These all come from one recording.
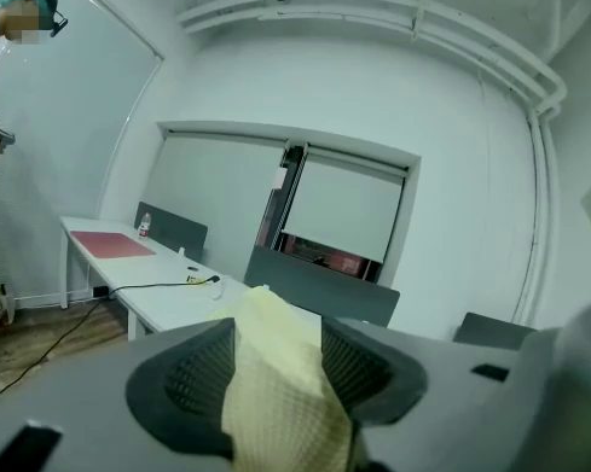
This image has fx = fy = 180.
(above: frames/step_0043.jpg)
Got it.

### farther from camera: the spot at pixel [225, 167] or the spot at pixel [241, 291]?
The spot at pixel [225, 167]

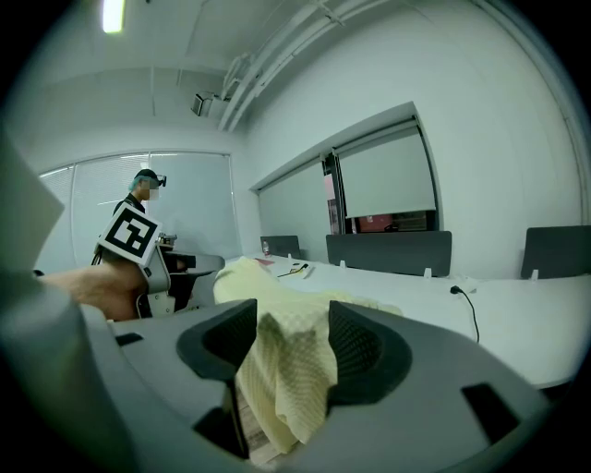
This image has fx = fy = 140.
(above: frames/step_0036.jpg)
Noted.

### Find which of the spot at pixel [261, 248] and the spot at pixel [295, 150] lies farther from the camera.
The spot at pixel [261, 248]

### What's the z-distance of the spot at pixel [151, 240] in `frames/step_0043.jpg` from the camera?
Approximately 44.2 in

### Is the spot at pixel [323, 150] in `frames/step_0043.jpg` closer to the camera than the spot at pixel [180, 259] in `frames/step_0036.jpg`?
No

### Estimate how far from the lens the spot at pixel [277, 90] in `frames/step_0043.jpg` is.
Approximately 42.8 in

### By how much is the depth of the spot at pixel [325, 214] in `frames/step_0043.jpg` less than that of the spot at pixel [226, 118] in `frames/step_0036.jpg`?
15.1 in

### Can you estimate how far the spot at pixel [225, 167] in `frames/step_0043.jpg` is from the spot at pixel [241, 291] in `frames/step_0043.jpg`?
Approximately 36.6 in

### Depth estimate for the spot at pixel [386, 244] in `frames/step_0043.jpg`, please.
Approximately 43.8 in

